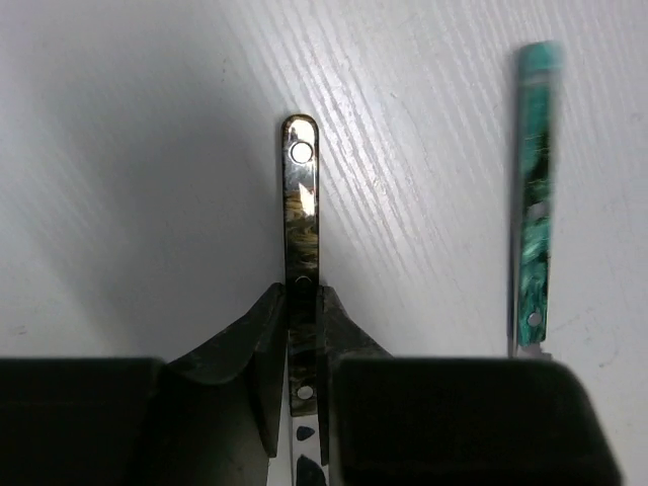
<question>Find the depth of point (86, 268).</question>
<answer>Roughly 5.3in</answer>
<question>So how far away from us is the dark-handled knife seen at (301, 218) in this picture?</question>
<answer>Roughly 5.2in</answer>
<question>is the green-handled knife seen at (534, 192) further away than 2.6in from cam
(yes/no)</question>
<answer>Yes</answer>
<question>Can you tell if point (61, 317) is more than 10in away from the camera? (yes/no)</question>
<answer>No</answer>
